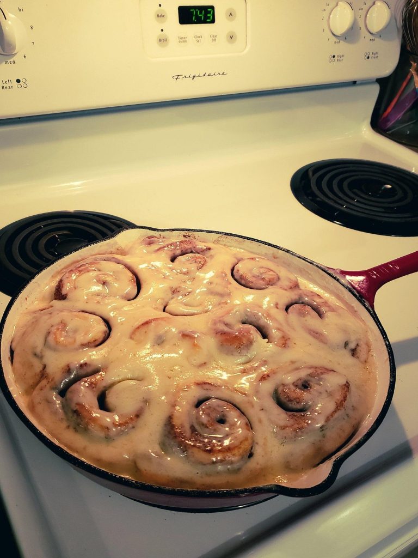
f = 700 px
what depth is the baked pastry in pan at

The camera is 56.6 cm from the baked pastry in pan.

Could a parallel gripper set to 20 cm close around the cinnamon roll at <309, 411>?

yes

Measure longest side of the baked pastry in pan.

close to 29.4 cm

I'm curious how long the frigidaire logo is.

6.7 cm.

